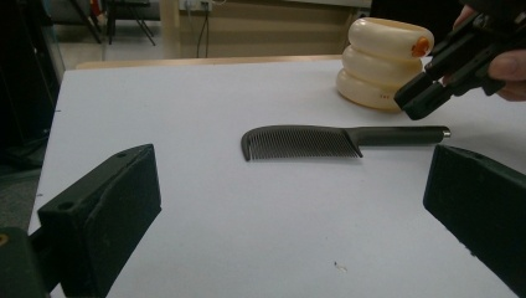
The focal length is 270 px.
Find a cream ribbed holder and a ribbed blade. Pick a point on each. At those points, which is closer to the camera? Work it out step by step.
Cream ribbed holder: pixel (387, 47), depth ≈ 31.3 cm
Ribbed blade: pixel (282, 140), depth ≈ 26.3 cm
Comparison: 26.3 < 31.3
Closer to the camera: ribbed blade
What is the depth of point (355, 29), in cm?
33.8
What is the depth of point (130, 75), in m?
0.374
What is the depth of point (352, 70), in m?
0.351
